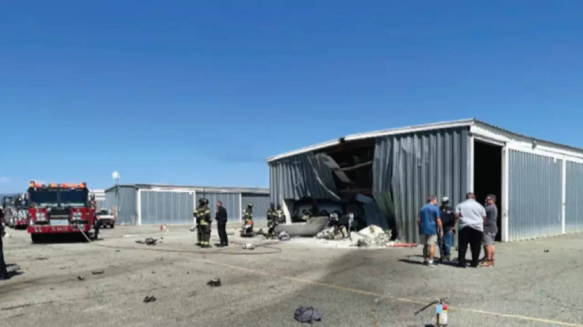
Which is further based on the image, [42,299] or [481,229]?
[481,229]

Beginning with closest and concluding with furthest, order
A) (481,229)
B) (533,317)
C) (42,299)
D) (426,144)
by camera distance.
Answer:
(533,317)
(42,299)
(481,229)
(426,144)

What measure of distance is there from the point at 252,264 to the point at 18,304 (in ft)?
18.2

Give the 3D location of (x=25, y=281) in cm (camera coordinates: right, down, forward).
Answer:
(-577, 256, 977)

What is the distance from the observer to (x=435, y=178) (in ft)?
52.6

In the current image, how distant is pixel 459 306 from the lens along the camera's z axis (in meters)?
7.07

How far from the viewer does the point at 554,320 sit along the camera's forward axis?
620 centimetres

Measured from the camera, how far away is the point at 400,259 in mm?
12352

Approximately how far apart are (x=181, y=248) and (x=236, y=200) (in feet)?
96.1

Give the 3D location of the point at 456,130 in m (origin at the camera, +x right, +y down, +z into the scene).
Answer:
(5.71, -1.15, 15.60)

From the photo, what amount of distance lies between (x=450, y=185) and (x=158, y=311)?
11.5 metres

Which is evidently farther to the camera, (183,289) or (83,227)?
(83,227)

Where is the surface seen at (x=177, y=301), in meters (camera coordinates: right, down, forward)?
(-1.95, 2.36, 7.73)

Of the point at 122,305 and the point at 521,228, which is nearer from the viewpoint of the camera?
the point at 122,305

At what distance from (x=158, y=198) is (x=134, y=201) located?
2.10m

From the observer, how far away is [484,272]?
10.1 metres

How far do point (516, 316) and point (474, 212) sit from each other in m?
4.51

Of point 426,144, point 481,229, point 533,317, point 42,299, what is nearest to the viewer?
point 533,317

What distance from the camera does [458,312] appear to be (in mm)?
6727

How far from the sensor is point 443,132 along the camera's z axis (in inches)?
627

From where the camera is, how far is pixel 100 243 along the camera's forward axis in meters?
19.3

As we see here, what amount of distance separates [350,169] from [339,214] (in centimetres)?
216

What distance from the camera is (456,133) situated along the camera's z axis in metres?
15.6
